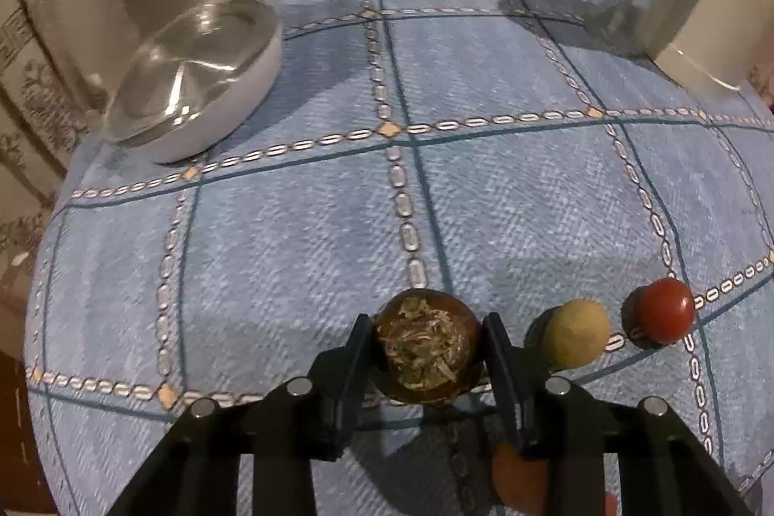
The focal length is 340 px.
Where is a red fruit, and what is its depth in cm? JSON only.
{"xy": [665, 317], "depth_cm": 11.6}
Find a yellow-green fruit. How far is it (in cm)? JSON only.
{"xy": [576, 333], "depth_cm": 11.2}
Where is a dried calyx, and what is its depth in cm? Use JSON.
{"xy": [427, 353], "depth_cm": 10.5}
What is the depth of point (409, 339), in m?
0.107
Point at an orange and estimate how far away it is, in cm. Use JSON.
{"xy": [522, 480], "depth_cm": 8.5}
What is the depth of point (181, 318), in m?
0.124
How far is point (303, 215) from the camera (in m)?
0.151
